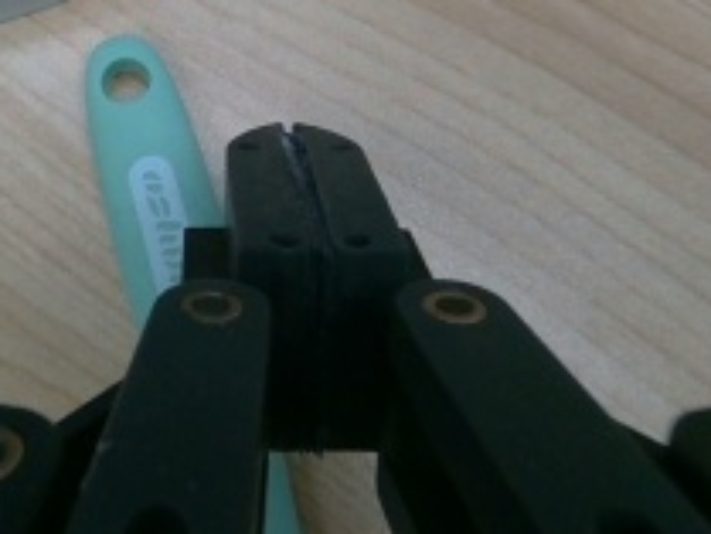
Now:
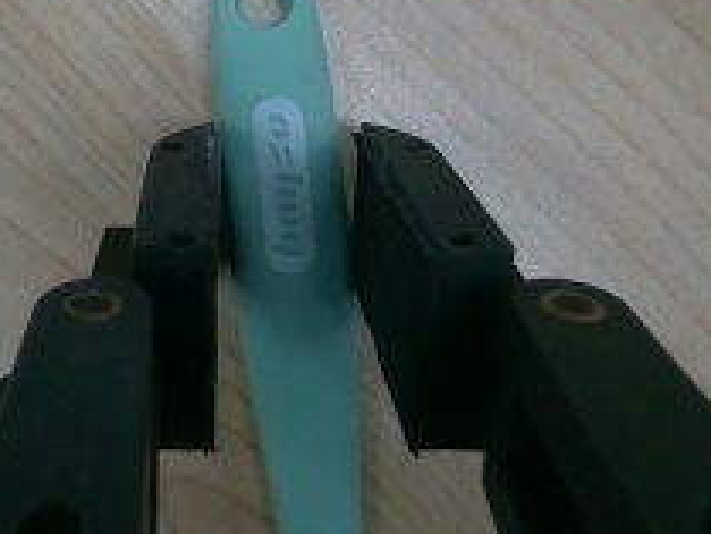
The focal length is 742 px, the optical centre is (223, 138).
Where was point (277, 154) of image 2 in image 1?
[155, 206]
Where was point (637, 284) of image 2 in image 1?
[527, 277]
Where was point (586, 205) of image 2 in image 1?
[459, 212]
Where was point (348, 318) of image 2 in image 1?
hidden
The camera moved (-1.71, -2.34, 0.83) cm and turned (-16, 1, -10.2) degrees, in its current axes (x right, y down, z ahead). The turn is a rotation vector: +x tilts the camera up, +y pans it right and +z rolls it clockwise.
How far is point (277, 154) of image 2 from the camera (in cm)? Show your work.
In image 1: (155, 206)
Lens distortion: small
Corrected for the turn = (155, 206) rotated by (16, -1, 10.2) degrees = (148, -17)
Disparity in y = -17 - 154 = -171 px
Pixels from centre = -17 - 138 = -155 px
Depth = (focal length * move down - pixels from centre * move ahead) / disparity = (742 * (-2.34) - (-155) * 0.83) / (-171) = (-1736.28 - (-128.65)) / (-171) = -1607.63 / (-171) = 9.4 cm
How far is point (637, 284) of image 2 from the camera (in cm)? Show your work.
In image 1: (527, 277)
Lens distortion: small
Corrected for the turn = (527, 277) rotated by (16, -1, 10.2) degrees = (495, 118)
Disparity in y = 118 - 284 = -166 px
Pixels from centre = 118 - 138 = -20 px
Depth = (focal length * move down - pixels from centre * move ahead) / disparity = (742 * (-2.34) - (-20) * 0.83) / (-166) = (-1736.28 - (-16.6)) / (-166) = -1719.68 / (-166) = 10.4 cm
